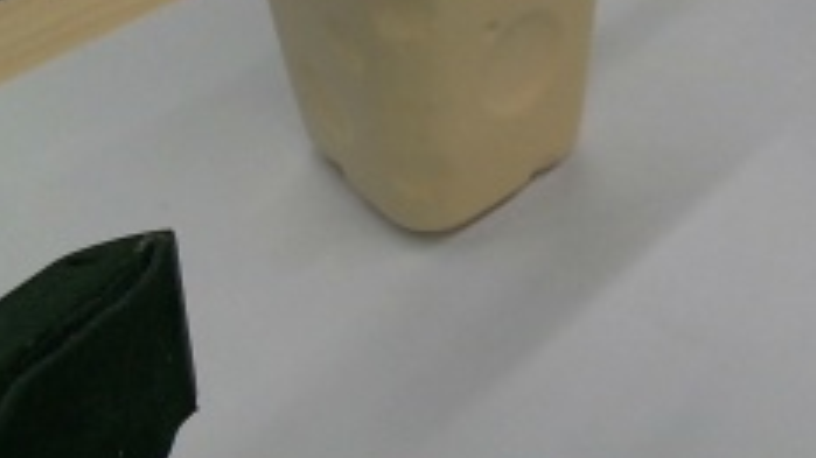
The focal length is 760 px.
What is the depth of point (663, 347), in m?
0.23
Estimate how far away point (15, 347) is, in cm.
6.6
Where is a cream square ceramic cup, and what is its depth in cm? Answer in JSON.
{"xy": [436, 29], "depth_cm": 18.8}
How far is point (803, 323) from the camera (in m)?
0.24
